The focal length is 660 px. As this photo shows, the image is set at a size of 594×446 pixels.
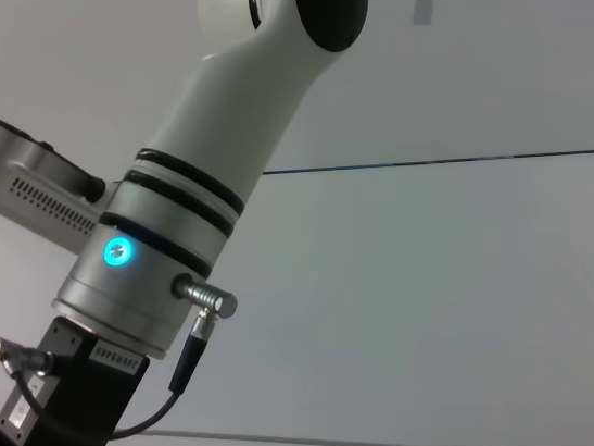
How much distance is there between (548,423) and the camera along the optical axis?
525 mm

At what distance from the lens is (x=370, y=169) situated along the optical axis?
2.420 ft

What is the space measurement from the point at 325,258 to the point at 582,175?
0.269 m

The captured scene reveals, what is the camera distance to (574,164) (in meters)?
0.680

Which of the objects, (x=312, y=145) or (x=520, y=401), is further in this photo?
(x=312, y=145)

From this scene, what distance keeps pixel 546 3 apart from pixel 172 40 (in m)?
0.368

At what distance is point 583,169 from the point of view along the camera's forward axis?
26.60 inches

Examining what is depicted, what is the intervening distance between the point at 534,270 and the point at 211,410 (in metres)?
0.322

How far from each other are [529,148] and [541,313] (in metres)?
0.177

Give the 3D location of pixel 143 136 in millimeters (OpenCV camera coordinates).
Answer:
(-183, -103, 791)

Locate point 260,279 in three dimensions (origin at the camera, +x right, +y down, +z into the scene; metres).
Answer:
(-0.038, 0.057, 0.670)

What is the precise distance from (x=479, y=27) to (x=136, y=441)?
481mm

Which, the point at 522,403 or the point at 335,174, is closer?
the point at 522,403

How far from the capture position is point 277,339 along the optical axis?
2.028ft

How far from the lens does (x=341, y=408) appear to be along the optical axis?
561mm

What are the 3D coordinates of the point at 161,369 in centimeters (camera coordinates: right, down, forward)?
(-12.9, 13.9, 62.3)

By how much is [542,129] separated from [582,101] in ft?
0.143

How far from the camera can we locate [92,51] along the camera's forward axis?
746 millimetres

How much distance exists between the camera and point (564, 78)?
0.627 m

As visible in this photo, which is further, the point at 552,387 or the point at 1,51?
the point at 1,51

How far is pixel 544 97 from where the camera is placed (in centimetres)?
64.1
